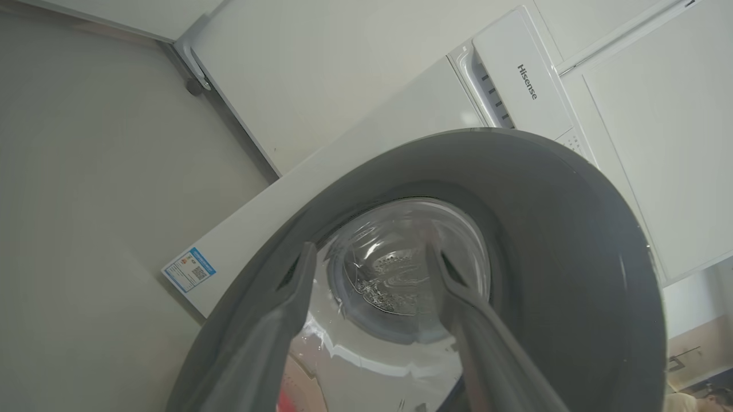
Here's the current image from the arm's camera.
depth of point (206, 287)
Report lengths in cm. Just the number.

49.6

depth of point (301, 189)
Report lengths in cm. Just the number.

40.8

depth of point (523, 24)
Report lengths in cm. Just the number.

34.2

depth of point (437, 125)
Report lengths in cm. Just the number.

38.7

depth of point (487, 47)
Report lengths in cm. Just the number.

35.2

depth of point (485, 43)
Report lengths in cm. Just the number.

35.1

